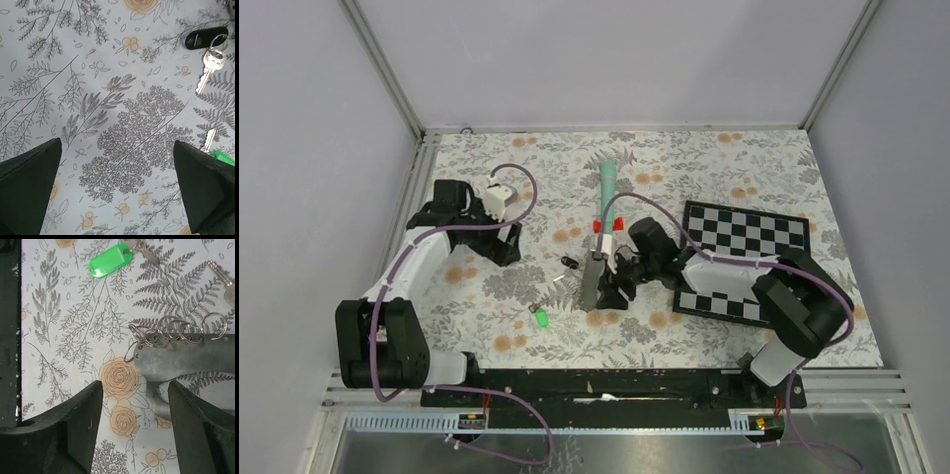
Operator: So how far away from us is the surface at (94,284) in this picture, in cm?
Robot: 22.8 cm
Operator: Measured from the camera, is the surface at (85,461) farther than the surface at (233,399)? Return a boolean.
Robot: false
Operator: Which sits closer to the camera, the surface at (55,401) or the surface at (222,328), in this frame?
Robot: the surface at (222,328)
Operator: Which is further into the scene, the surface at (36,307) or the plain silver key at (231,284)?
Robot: the surface at (36,307)
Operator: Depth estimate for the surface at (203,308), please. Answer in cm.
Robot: 18.8 cm
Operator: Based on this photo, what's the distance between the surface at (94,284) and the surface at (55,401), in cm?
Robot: 13.0 cm
